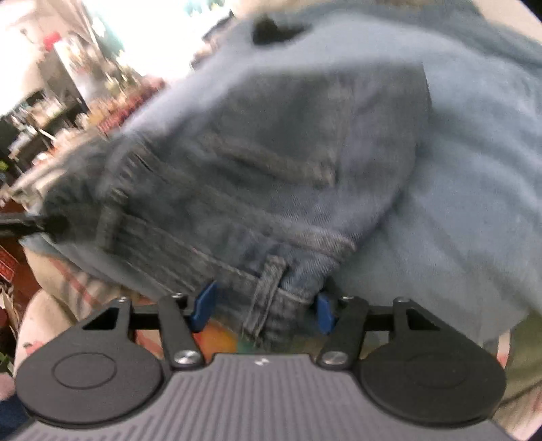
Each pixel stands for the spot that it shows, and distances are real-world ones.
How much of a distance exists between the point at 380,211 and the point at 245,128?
0.139 meters

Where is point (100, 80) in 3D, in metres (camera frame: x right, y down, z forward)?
(-1.922, -1.732, 2.233)

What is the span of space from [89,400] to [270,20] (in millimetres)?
1477

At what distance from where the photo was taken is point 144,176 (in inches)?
8.19

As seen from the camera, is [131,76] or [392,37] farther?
[131,76]

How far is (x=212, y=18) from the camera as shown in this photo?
1599 millimetres

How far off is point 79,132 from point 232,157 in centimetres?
143.5

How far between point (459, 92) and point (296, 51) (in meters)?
0.644

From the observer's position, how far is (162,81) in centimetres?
154.0

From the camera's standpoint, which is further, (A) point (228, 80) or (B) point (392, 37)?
(A) point (228, 80)

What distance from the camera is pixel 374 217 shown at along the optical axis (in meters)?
0.186

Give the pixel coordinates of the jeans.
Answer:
(271, 163)

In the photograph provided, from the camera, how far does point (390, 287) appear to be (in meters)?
0.172

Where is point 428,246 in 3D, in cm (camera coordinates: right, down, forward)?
(13.0, 1.7, 16.5)

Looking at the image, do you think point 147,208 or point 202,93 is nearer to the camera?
point 147,208

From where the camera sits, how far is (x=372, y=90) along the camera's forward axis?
0.676 feet

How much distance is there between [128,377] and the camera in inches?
1.86

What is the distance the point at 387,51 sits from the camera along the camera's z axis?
41.7 centimetres
